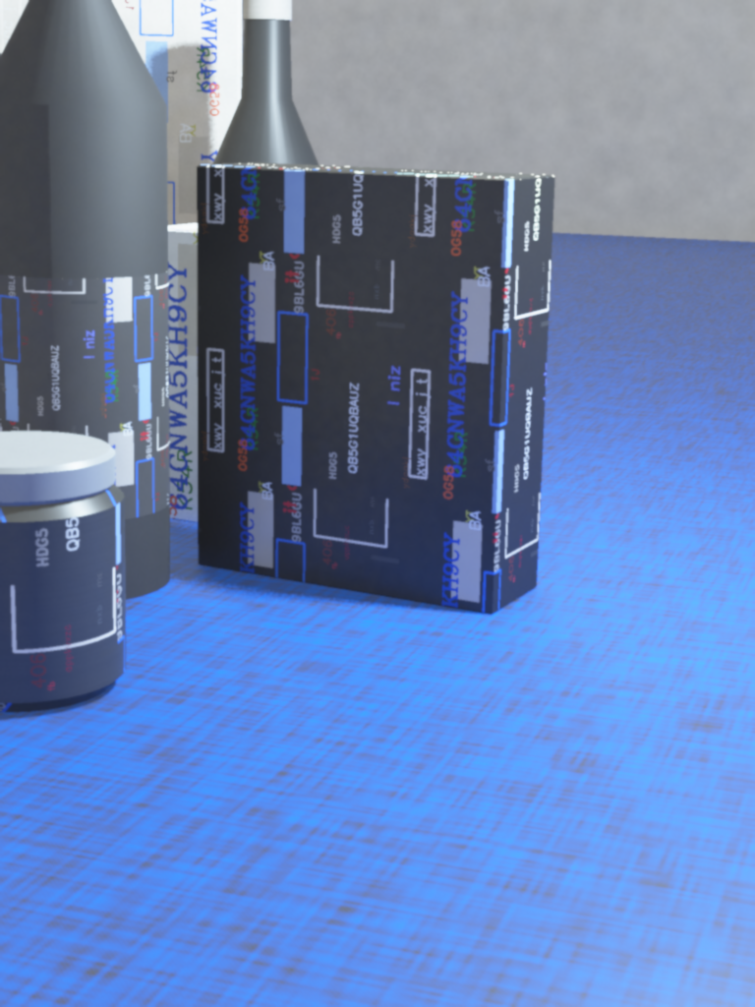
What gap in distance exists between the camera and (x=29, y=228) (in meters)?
0.771

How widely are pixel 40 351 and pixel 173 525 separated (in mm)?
202

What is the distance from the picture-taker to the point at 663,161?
314.5 cm

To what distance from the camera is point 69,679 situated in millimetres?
666

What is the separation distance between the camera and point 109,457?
0.674 meters

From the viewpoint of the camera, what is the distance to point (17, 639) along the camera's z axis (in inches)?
25.77

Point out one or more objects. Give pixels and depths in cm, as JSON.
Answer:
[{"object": "box", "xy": [374, 378], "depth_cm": 81.3}]

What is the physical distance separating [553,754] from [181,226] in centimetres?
44.8

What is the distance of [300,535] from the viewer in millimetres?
850

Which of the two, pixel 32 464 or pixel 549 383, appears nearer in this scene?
pixel 32 464

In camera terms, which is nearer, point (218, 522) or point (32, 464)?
point (32, 464)

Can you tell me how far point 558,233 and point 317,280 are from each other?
2.463 metres

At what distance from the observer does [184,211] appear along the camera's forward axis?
114.5 cm

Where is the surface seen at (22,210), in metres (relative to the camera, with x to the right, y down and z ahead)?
(-0.161, -0.133, 0.771)

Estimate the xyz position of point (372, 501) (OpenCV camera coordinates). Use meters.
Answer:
(-0.003, -0.001, 0.826)

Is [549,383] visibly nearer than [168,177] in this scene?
No

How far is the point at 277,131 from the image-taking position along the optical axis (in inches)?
40.76

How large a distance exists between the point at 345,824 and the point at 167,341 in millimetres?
327
